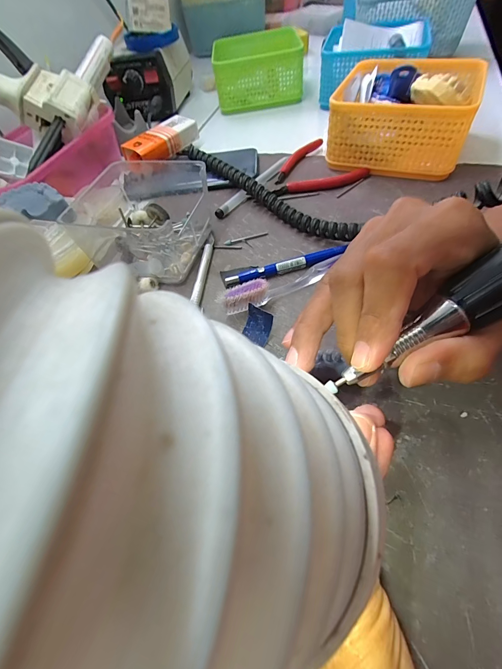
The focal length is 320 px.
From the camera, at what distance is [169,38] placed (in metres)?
0.441

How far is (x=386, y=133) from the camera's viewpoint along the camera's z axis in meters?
0.303

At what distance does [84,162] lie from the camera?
0.363m

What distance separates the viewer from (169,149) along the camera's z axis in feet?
1.282

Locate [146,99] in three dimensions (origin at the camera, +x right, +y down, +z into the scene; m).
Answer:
(-0.159, -0.356, 0.471)

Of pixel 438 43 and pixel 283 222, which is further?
pixel 438 43

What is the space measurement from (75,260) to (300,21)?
0.813 meters

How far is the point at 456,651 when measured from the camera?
13.2 cm

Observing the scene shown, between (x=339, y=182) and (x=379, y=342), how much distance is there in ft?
0.850

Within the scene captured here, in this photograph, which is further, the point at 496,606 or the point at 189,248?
the point at 189,248

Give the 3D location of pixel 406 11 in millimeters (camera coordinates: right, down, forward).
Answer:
(225, -468, 456)

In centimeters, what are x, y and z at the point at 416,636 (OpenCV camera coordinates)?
(6.9, 12.6, 13.5)

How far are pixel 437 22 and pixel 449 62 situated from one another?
0.223 metres

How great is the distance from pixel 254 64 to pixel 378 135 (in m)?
0.252

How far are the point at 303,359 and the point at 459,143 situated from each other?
287 millimetres

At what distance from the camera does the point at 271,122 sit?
0.471m

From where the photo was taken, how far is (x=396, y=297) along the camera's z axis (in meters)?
0.123

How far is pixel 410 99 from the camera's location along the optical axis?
33.3 cm

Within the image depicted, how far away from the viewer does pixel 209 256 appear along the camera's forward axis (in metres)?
0.283

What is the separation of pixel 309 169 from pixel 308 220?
0.120 m

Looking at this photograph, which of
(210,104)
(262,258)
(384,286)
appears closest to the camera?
(384,286)

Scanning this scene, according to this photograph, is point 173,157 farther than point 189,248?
Yes

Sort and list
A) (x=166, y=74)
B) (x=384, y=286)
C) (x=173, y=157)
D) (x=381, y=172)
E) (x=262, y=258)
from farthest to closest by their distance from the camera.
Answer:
(x=166, y=74) > (x=173, y=157) > (x=381, y=172) > (x=262, y=258) > (x=384, y=286)
